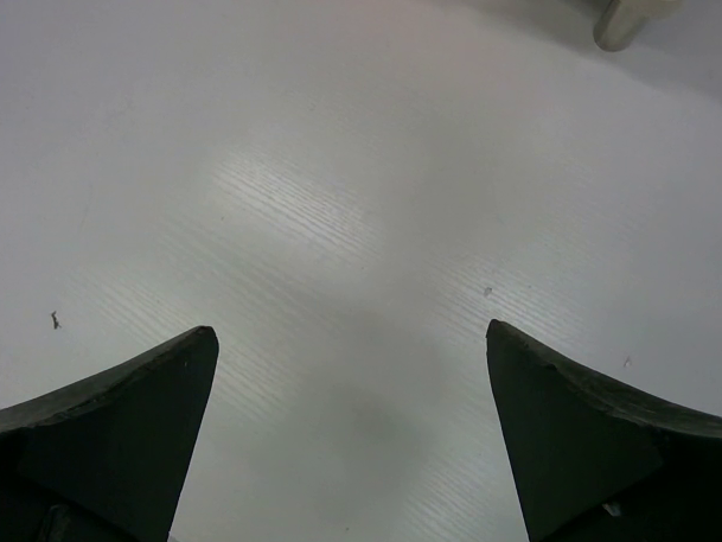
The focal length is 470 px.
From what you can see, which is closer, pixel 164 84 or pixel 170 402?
pixel 170 402

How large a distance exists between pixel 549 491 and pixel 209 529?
10.48 inches

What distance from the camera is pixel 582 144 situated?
291 millimetres

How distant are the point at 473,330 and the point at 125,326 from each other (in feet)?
0.753

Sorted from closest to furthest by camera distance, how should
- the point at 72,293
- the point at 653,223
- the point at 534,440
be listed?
the point at 534,440 → the point at 653,223 → the point at 72,293

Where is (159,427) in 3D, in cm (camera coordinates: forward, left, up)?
(10.9, 4.7, -3.6)

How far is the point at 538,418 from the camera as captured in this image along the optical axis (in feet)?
0.338

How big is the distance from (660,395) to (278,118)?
0.969ft

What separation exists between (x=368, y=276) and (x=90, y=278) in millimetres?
192

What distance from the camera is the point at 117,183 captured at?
327 mm

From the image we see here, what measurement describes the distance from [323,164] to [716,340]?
10.31 inches

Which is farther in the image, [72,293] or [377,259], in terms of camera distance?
[72,293]

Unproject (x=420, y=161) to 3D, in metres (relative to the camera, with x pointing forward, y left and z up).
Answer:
(0.302, -0.038, 0.070)

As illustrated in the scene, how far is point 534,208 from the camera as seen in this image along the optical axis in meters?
0.290

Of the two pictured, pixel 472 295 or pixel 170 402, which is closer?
pixel 170 402

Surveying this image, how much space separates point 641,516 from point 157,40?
383mm

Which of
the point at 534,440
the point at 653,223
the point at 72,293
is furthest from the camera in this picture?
the point at 72,293

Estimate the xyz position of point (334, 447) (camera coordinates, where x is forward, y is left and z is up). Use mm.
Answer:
(289, 16, -109)

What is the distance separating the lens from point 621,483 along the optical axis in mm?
69

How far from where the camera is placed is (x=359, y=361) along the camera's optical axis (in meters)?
0.293

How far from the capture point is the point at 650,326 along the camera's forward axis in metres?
0.274

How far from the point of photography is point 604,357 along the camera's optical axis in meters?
0.276

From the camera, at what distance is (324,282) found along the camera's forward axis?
0.988ft
